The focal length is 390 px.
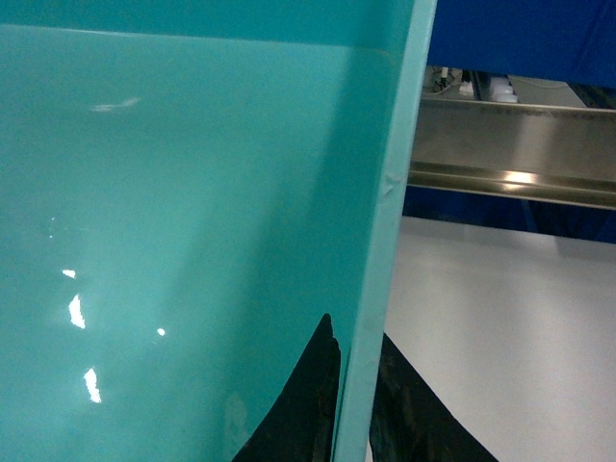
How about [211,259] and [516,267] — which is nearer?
[211,259]

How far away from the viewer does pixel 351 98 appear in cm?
17.2

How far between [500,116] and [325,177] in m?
0.287

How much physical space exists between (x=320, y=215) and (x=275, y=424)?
0.351ft

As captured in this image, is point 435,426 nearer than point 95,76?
Yes

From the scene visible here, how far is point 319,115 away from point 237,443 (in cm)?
13.8

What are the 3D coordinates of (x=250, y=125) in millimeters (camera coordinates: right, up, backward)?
(-28, 51, -175)

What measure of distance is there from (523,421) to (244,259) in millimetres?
325

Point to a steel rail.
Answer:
(520,154)

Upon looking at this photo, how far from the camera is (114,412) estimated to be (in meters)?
0.153

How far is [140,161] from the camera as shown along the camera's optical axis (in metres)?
0.176

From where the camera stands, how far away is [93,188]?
17.5 cm

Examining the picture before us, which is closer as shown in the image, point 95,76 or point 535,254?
point 95,76

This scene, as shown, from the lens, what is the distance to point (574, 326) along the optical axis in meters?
0.405

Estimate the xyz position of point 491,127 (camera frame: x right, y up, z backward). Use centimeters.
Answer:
(17.6, 11.1, -38.3)

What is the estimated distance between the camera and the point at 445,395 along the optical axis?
35.7 centimetres

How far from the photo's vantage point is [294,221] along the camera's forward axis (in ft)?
0.540

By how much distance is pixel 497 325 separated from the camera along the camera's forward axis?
1.336 feet
